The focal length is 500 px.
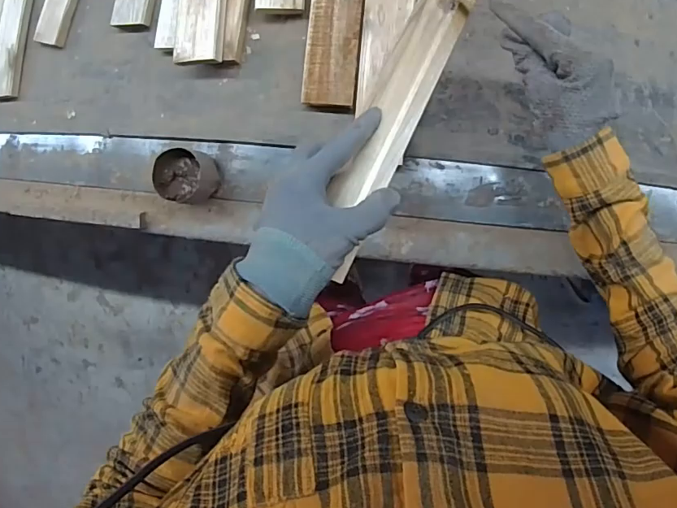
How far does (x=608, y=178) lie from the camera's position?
1.047 feet

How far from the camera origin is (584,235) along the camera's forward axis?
1.188ft

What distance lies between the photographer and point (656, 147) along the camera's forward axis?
16.97 inches

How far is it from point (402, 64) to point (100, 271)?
1386mm

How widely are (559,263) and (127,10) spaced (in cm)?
54.6

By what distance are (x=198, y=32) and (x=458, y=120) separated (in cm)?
27.4

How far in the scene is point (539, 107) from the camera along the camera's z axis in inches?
13.01

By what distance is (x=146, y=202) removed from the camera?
52.5 cm

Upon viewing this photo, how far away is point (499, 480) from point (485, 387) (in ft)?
0.17

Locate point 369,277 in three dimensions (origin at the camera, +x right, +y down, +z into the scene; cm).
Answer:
(8.1, 6.3, 132.6)

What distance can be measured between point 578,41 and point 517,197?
7.36 inches

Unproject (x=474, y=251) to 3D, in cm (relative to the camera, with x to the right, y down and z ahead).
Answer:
(13.3, -0.2, 47.9)

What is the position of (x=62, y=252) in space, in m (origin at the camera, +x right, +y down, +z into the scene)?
(-0.931, 0.009, 1.502)

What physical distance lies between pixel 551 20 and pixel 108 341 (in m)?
1.58

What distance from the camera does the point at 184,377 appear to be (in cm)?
33.0

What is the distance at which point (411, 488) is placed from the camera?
0.19 metres

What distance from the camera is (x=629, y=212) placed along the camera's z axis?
322 mm

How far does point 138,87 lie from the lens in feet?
1.68
